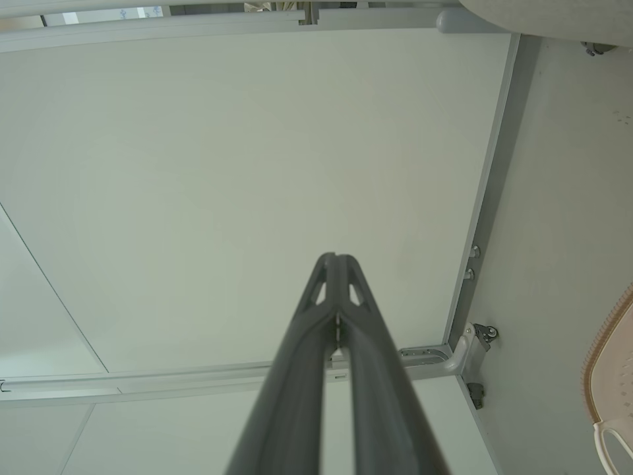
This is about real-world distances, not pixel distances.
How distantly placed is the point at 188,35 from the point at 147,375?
1.032 meters

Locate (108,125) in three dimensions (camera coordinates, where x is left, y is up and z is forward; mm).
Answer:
(442, 238, 687)

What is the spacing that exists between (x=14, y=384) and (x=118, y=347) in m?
0.397

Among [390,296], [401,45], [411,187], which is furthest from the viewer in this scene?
[390,296]

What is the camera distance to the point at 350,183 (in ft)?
2.560

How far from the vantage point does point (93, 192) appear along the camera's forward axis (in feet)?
2.495

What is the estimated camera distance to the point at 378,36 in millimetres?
619

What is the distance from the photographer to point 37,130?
68.4 centimetres

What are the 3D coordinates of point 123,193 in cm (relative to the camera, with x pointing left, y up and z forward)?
(45.4, 10.3, 76.6)

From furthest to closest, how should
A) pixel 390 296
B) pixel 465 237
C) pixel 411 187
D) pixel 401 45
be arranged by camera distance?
pixel 390 296
pixel 465 237
pixel 411 187
pixel 401 45

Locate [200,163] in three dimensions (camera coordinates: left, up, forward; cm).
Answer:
(26.4, 16.9, 73.9)

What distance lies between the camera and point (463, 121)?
710mm

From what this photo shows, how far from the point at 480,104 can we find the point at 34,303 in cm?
128.7

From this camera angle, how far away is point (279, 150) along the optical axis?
0.732 m

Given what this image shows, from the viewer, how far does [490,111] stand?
0.701 meters

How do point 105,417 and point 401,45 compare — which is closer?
point 401,45

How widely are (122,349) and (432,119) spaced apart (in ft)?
3.716

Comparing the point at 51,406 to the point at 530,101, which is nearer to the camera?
the point at 530,101

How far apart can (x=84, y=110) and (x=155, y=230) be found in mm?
300

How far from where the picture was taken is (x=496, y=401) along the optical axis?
3.010 feet

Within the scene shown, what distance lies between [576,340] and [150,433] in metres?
1.074

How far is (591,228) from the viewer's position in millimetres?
554

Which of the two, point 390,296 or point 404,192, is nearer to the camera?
point 404,192
